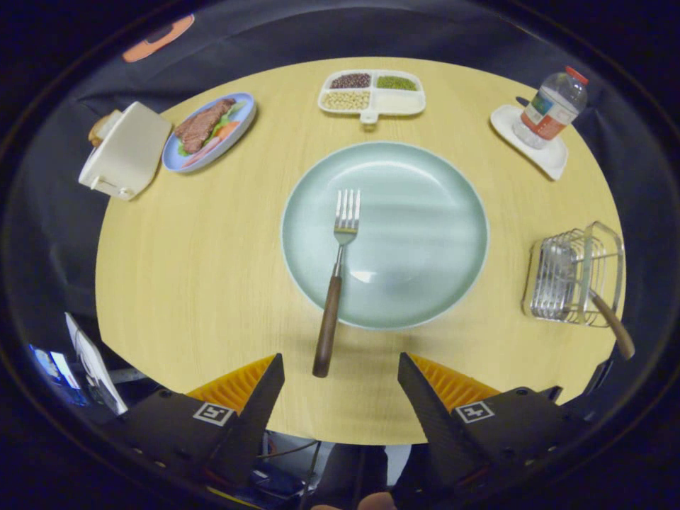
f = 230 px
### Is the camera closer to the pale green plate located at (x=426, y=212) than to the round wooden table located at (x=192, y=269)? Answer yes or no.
Yes.

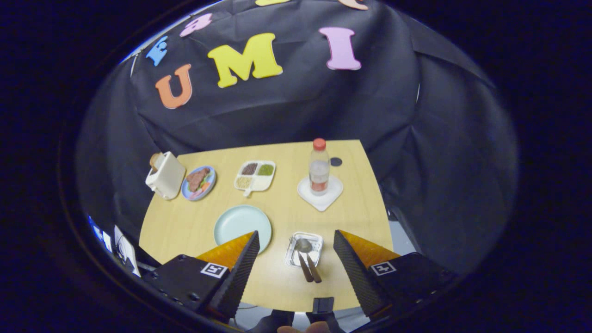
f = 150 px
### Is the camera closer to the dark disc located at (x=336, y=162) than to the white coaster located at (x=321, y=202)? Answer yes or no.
No.

